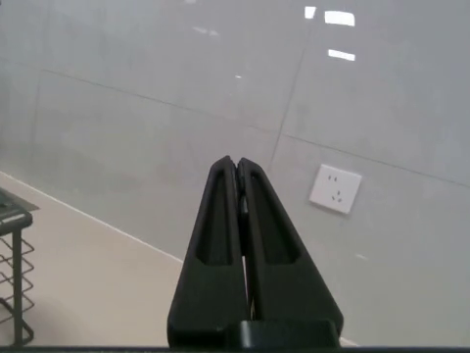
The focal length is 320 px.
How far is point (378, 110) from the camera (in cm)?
61.8
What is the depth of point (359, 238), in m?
0.674
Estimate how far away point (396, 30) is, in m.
0.580
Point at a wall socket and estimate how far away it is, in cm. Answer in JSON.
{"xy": [336, 188], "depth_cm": 67.8}
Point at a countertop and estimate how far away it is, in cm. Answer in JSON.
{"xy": [98, 284], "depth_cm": 59.8}
